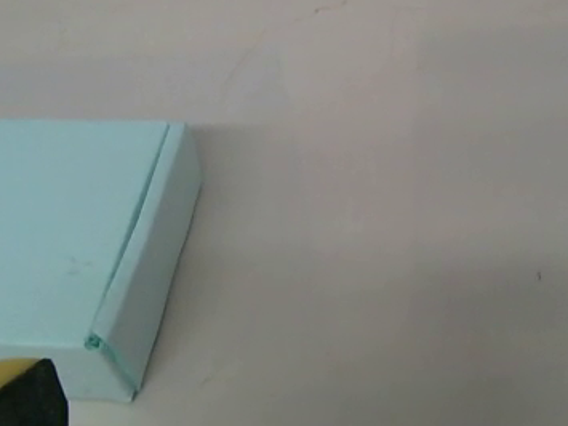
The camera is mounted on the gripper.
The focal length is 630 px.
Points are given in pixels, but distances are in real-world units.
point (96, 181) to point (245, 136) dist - 3 inches
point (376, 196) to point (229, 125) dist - 3 inches
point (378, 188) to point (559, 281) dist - 3 inches
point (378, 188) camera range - 11 inches
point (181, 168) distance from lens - 11 inches
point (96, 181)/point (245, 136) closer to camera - point (96, 181)
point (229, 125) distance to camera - 13 inches
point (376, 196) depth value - 11 inches
